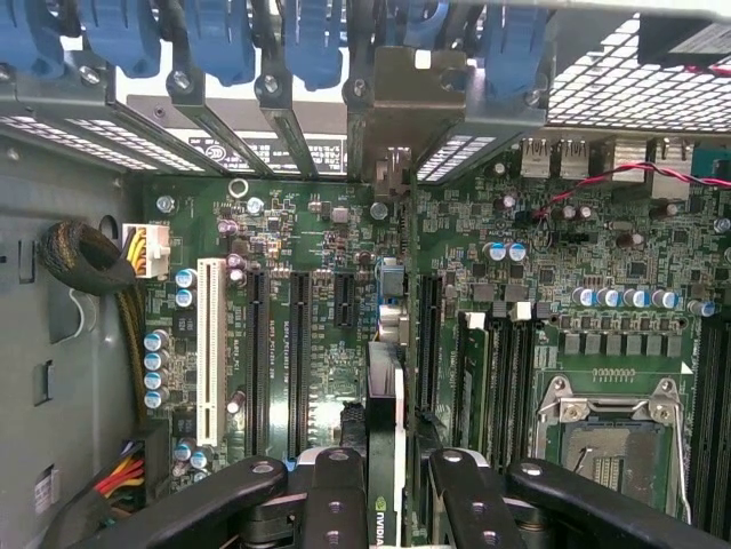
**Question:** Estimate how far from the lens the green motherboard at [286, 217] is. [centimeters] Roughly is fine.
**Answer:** 21cm

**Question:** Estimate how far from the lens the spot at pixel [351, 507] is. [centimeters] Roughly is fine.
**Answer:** 8cm

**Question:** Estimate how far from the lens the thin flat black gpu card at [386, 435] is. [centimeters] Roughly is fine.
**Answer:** 13cm

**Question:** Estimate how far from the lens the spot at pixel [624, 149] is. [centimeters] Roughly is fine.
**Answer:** 19cm

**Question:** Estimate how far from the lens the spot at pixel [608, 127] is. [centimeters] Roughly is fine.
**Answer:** 18cm

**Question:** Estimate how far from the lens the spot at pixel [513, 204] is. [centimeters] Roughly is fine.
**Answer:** 21cm

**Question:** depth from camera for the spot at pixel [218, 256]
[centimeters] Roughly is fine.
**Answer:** 21cm

